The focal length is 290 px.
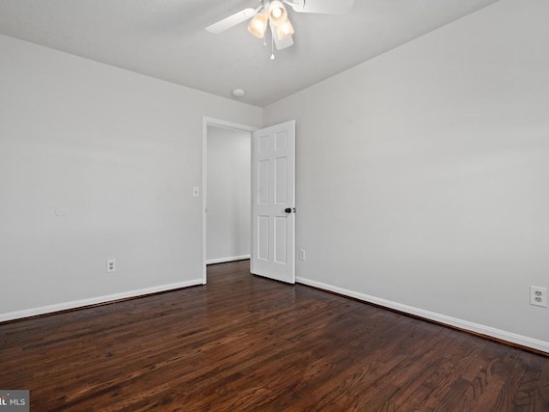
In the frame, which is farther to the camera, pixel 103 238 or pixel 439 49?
pixel 103 238

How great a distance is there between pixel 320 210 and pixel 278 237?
0.70 meters

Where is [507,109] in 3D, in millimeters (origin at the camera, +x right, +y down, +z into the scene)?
(1673, -694, 2128)

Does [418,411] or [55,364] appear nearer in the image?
[418,411]

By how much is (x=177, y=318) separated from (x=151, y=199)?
139 centimetres

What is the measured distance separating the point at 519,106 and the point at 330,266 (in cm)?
219

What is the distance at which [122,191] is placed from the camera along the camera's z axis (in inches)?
121

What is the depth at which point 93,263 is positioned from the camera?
2.88 metres

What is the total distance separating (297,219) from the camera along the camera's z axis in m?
3.78

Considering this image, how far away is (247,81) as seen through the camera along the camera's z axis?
3413 millimetres

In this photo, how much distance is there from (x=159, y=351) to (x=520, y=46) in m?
3.27

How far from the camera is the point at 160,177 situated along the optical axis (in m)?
3.35

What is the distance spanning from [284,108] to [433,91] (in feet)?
6.39

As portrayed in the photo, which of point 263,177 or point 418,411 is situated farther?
point 263,177

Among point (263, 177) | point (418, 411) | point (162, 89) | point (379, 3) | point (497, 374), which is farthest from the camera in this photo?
point (263, 177)

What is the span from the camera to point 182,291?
3.37 m

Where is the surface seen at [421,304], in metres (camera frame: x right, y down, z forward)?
(1.29, 0.87, 2.60)

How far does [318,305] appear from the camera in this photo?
2.91m

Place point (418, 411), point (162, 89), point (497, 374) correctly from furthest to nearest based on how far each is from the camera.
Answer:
point (162, 89)
point (497, 374)
point (418, 411)

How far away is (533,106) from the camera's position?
6.63ft

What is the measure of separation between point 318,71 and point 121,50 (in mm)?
1985

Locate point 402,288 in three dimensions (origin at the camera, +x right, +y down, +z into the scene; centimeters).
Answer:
(119, 76, 272)

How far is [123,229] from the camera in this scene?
3.08 m
